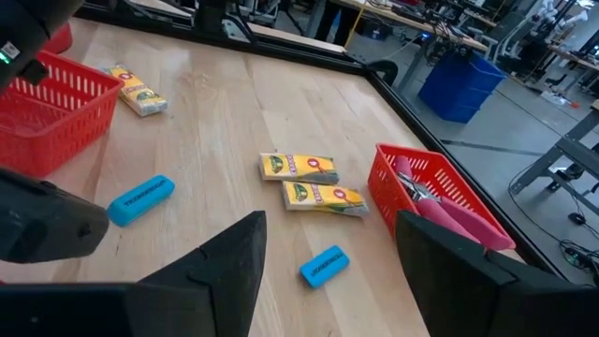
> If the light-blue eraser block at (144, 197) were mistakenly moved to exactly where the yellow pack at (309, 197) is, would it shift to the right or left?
right
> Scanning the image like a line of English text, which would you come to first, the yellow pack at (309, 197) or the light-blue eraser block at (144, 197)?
the light-blue eraser block
